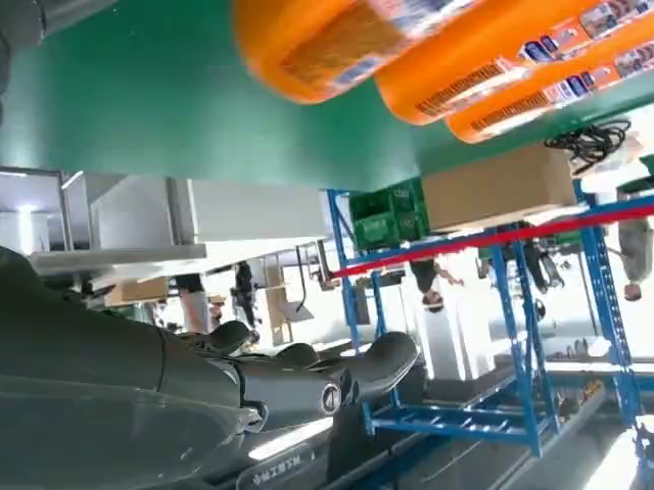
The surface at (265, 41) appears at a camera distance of 0.249 m.
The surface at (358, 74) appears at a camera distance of 0.261 m.
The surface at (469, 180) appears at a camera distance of 0.864 m.
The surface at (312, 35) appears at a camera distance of 0.236 m.
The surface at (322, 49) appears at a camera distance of 0.242 m.
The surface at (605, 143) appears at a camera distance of 0.769 m.
